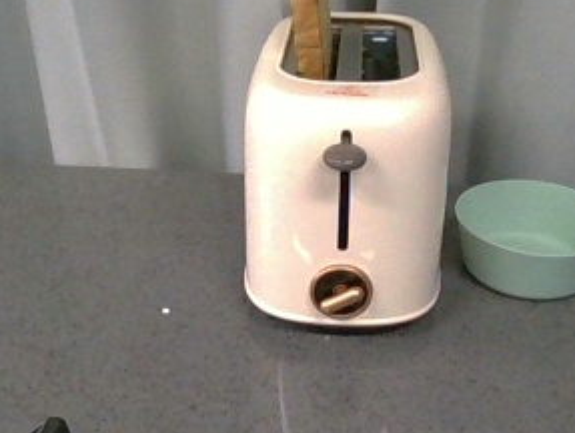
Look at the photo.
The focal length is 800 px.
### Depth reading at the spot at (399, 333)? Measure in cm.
Around 54.0 centimeters

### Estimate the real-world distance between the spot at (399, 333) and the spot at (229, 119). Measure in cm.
Around 30.4 centimeters

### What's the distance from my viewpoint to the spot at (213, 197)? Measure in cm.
Around 74.2 centimeters

